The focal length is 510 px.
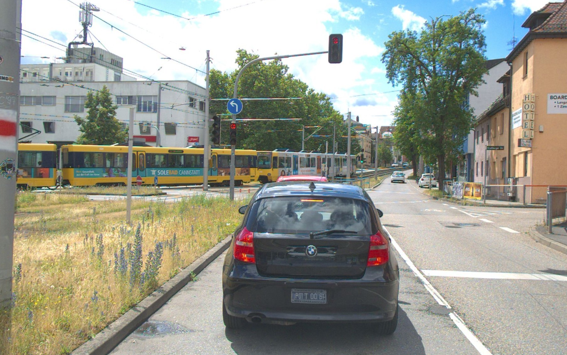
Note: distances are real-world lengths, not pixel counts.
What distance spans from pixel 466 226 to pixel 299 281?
1237 cm

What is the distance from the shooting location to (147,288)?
227 inches

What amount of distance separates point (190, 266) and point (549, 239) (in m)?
8.39

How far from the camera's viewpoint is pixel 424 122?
37.8 metres

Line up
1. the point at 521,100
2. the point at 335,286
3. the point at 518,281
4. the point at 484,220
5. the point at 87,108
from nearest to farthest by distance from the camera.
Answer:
the point at 335,286 → the point at 518,281 → the point at 484,220 → the point at 521,100 → the point at 87,108

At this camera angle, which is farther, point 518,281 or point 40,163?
point 40,163

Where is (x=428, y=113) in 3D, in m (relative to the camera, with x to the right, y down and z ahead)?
(11.13, -4.69, 38.72)

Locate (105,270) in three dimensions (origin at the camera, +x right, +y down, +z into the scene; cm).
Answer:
(-236, 118, 676)

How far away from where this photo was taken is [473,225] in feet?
52.0

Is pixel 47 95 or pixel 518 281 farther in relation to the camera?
pixel 47 95

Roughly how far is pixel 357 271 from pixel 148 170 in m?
40.0

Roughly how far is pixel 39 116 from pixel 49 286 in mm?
76148

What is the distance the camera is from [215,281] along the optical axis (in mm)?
7117

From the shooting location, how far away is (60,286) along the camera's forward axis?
603 cm

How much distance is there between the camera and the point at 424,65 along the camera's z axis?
38760 millimetres

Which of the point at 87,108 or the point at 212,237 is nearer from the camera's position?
the point at 212,237

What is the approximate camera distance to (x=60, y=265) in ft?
24.0

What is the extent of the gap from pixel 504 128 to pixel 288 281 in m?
32.8

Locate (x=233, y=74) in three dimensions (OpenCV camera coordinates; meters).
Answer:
(-7.80, -15.32, 79.45)

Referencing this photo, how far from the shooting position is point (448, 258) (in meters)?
9.56

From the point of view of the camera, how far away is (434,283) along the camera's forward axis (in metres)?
7.37

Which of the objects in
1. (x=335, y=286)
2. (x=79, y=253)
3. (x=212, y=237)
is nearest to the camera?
(x=335, y=286)

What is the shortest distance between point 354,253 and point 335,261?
0.18 meters
